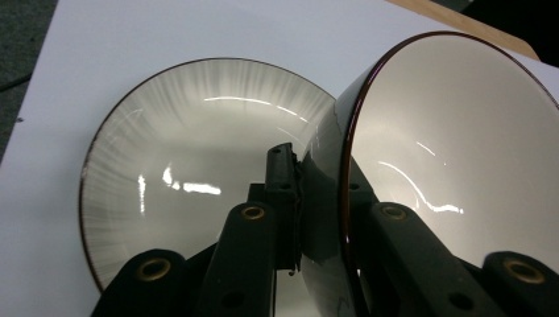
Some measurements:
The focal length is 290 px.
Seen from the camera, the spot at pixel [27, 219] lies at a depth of 13.6 cm.
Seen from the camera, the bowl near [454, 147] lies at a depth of 16.8 cm.
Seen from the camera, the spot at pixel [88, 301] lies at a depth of 13.2 cm.
